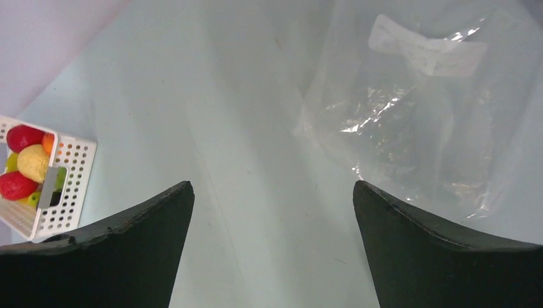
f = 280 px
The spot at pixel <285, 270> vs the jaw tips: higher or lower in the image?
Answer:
lower
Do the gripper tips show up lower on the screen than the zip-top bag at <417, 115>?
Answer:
yes
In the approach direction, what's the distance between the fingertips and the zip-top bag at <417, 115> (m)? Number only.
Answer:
0.147
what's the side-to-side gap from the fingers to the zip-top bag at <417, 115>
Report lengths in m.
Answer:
right by 0.161
